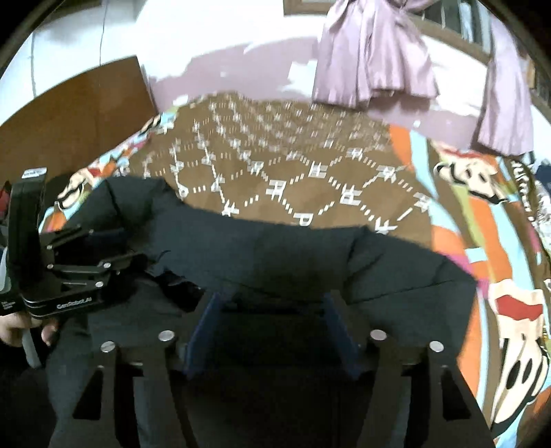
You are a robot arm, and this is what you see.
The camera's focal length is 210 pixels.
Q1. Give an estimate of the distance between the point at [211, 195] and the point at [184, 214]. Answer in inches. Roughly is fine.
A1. 4in

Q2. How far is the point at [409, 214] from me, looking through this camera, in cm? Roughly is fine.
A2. 22cm

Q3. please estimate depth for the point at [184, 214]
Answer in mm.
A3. 234mm

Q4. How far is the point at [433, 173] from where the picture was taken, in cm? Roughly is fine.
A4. 43cm

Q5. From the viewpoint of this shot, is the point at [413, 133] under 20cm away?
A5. no

